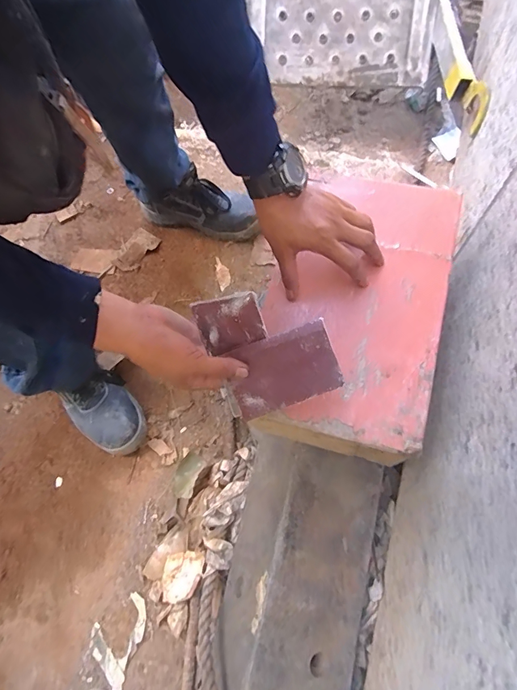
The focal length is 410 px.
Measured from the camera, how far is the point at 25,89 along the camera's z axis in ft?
0.924

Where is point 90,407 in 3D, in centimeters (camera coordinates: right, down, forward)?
(-31.1, 11.5, 75.5)

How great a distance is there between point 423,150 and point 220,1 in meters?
0.859

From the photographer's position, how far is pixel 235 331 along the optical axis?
44.5 centimetres

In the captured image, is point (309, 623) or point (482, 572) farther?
point (309, 623)

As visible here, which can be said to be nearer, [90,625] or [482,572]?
[482,572]

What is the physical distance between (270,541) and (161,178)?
66.1cm

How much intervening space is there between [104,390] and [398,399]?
53.5 cm

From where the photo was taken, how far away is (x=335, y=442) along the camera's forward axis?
530 mm

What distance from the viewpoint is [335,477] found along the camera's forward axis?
61.2 cm

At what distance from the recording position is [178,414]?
0.816 m

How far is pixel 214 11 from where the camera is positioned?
344 mm

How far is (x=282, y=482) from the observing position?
0.608m

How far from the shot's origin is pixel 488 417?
0.400 metres

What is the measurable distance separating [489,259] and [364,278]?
0.163 m

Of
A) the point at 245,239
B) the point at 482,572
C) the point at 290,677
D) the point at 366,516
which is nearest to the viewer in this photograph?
the point at 482,572

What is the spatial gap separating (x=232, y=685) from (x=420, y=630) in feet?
0.911

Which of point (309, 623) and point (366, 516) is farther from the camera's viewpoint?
point (366, 516)

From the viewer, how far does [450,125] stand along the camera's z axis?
1.075m

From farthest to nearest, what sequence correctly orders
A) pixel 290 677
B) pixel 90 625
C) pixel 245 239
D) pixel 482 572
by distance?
pixel 245 239
pixel 90 625
pixel 290 677
pixel 482 572

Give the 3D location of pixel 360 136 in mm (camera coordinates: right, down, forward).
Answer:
(270, -550, 1077)

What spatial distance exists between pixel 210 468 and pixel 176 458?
76mm

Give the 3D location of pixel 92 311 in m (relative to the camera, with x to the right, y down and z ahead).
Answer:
(-0.157, -0.031, 0.384)
